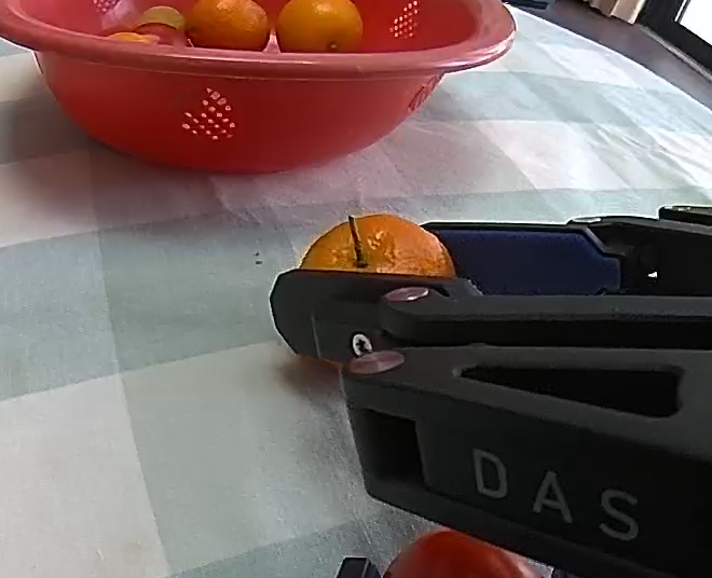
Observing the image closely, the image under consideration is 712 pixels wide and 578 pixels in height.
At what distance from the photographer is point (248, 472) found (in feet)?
0.453

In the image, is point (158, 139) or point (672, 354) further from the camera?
point (158, 139)

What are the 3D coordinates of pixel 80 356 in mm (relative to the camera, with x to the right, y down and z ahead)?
(-68, 14, 153)

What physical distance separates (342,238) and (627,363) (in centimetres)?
9.8

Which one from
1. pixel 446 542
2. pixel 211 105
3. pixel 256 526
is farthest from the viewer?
pixel 211 105

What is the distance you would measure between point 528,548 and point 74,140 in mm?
215

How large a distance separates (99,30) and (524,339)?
0.829 feet

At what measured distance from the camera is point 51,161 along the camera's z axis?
21.2 cm

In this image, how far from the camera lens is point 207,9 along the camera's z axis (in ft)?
0.859

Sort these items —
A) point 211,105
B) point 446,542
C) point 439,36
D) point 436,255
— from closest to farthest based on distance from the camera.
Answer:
1. point 446,542
2. point 436,255
3. point 211,105
4. point 439,36

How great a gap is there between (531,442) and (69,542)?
0.330 ft

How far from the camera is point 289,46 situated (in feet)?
0.905

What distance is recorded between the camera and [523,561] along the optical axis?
106 millimetres

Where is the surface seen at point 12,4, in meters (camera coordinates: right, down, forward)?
(-0.112, -0.095, 0.181)

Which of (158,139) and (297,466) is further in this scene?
(158,139)

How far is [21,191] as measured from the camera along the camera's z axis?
0.647ft

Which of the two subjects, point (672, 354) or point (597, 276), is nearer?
point (672, 354)

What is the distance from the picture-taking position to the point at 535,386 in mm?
71

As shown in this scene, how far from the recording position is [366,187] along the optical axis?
0.227 metres

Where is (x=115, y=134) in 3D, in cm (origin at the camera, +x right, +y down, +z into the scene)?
(-7.7, -5.1, 20.0)

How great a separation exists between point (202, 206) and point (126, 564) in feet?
0.376

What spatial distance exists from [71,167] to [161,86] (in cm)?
5.7

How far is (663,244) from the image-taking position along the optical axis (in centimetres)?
13.3
